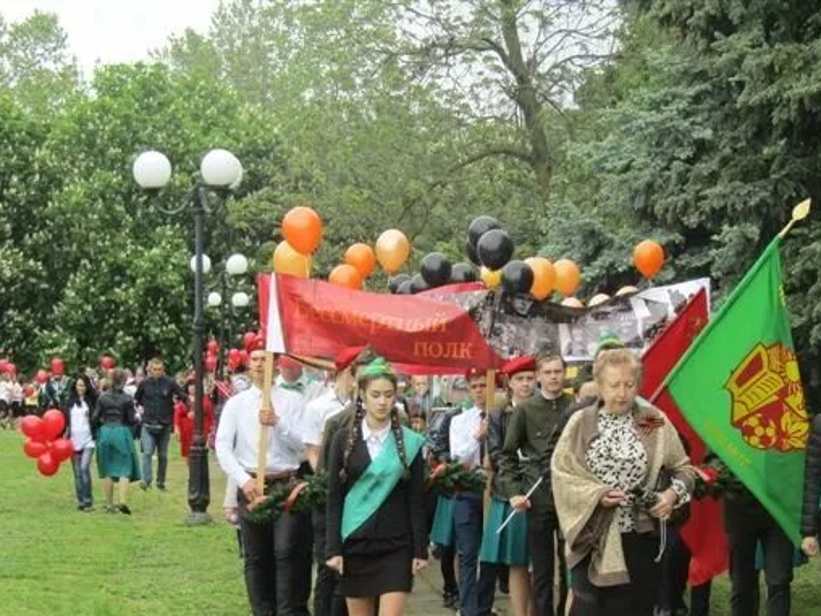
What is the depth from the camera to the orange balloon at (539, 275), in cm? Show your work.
Opposite edges: (539, 256), (544, 299)
Real size across the view ≈ 37.6 cm
Apparent size = √((544 − 539)² + (299 − 256)²) = 43 px
Focal length ≈ 1740 px
Depth = focal length × real size / apparent size = 1740 × 37.6 / 43 = 1521.5 cm
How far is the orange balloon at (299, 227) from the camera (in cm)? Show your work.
Opposite edges: (302, 206), (302, 254)
Real size across the view ≈ 35.8 cm
Apparent size = 254 − 206 = 48 px
Depth = focal length × real size / apparent size = 1740 × 35.8 / 48 = 1297.7 cm
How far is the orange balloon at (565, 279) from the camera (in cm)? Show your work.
Opposite edges: (567, 258), (567, 297)
Real size across the view ≈ 34.9 cm
Apparent size = 297 − 258 = 39 px
Depth = focal length × real size / apparent size = 1740 × 34.9 / 39 = 1557.1 cm
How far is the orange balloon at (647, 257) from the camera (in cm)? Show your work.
Opposite edges: (648, 239), (648, 279)
Real size across the view ≈ 33.0 cm
Apparent size = 279 − 239 = 40 px
Depth = focal length × real size / apparent size = 1740 × 33.0 / 40 = 1435.5 cm
